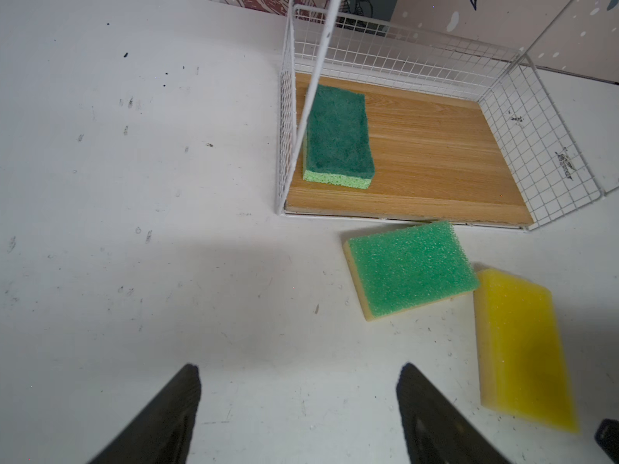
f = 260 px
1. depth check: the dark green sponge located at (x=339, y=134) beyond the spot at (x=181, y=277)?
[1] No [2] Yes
2
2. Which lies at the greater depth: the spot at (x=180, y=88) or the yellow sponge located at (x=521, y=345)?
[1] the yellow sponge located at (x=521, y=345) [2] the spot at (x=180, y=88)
2
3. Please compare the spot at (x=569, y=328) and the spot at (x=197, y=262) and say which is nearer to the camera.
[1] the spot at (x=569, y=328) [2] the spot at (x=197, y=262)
2
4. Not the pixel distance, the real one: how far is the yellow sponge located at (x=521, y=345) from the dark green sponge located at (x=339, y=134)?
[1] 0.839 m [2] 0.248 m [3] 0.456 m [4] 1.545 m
2
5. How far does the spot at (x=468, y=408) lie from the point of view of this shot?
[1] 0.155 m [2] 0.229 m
2
